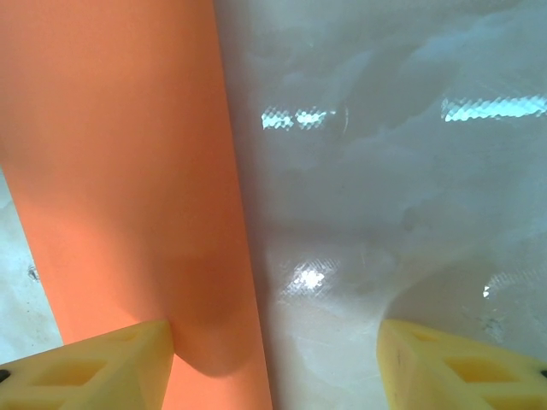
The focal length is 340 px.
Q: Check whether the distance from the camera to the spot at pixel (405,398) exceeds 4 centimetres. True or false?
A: True
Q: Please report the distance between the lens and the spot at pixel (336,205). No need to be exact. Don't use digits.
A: Eight centimetres
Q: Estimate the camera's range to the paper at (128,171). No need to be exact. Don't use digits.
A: Nine centimetres
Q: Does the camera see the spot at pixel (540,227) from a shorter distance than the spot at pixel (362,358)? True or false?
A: True
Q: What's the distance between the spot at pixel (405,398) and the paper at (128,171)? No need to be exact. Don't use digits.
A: Nine centimetres
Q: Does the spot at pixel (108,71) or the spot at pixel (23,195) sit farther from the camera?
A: The spot at pixel (23,195)
